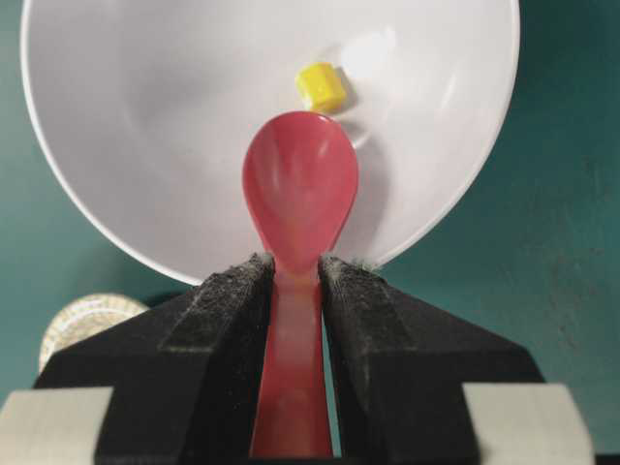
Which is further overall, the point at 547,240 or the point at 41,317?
the point at 41,317

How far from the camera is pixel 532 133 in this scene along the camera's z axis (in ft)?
0.777

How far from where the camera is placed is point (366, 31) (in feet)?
0.759

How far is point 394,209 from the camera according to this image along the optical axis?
8.13 inches

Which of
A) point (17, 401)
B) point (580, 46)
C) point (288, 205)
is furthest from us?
point (580, 46)

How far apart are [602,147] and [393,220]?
9.2 cm

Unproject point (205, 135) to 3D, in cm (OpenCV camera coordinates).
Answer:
(-3.8, -4.1, 24.0)

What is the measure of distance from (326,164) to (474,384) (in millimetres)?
126

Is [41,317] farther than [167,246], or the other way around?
[41,317]

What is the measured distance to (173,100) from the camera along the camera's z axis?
0.776 ft

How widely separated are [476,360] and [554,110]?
6.98 inches

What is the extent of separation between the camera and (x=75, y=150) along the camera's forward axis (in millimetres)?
207

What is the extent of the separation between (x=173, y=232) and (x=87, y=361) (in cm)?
13.0

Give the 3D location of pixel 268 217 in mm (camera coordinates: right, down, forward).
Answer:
(-11, -7, 188)

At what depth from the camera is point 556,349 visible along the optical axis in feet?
0.811

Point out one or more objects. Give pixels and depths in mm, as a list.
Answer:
- smooth white bowl (127,145): 222 mm
- glossy pink spoon (298,189): 194 mm
- small yellow block (320,86): 226 mm

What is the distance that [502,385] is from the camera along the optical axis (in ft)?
0.263

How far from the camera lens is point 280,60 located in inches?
9.39
